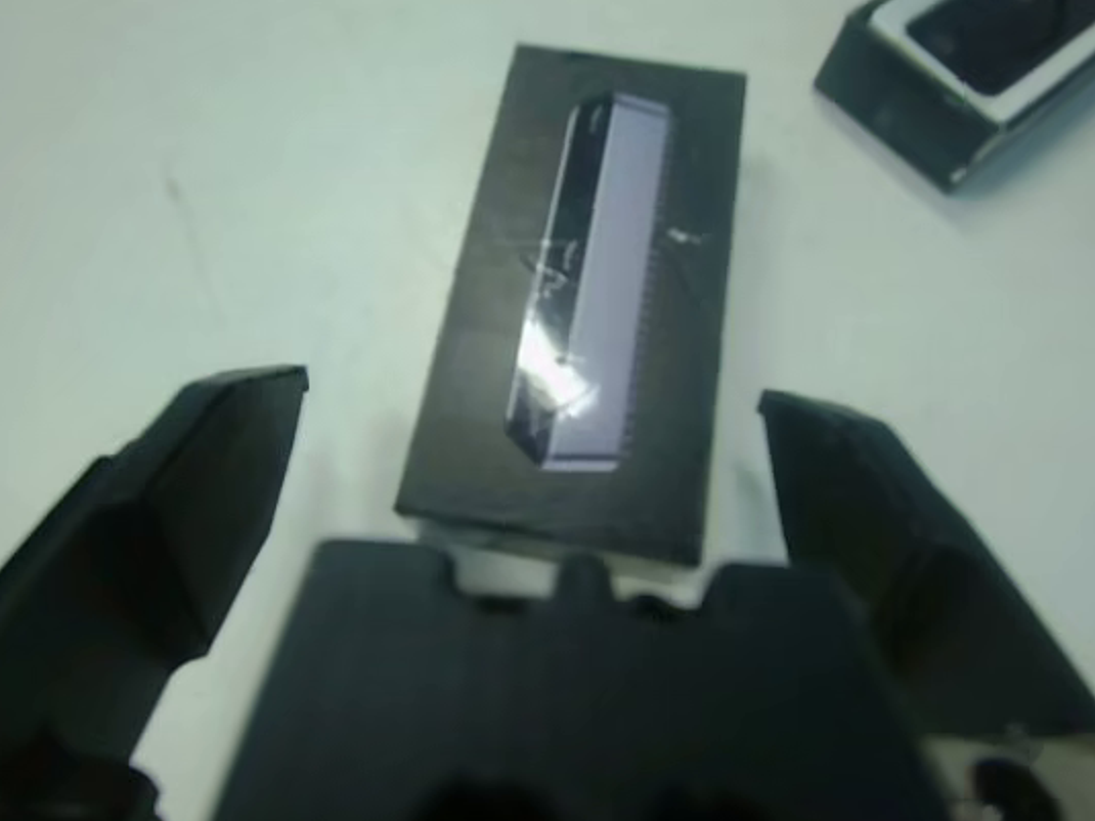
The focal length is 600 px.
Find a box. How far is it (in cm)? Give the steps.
Pixel: (563, 426)
Edge pixels: (453, 290), (721, 317)
Span in the image = sqrt((721 - 453)^2 + (317 - 290)^2) = 269 px
Actual span: about 5.2 cm
Depth = focal length * actual span / span in the image = 600 * 5.2 / 269 = 11.6 cm
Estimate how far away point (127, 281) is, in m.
0.145
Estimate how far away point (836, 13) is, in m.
0.174
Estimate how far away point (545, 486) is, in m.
0.104
